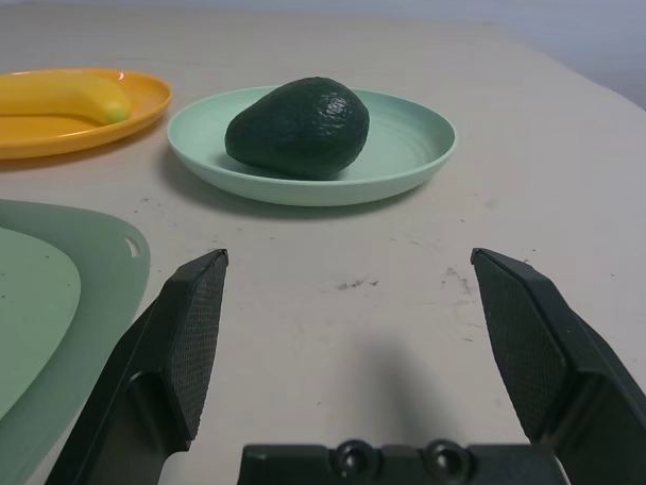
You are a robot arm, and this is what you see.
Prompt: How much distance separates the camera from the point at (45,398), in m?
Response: 0.123 meters.

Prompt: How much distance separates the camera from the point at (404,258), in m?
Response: 0.196 meters.

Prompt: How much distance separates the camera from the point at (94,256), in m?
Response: 0.178 meters.

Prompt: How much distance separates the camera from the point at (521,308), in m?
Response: 0.097 meters.

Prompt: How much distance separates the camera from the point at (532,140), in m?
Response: 0.326 meters.

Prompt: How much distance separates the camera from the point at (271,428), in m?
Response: 0.123 meters.

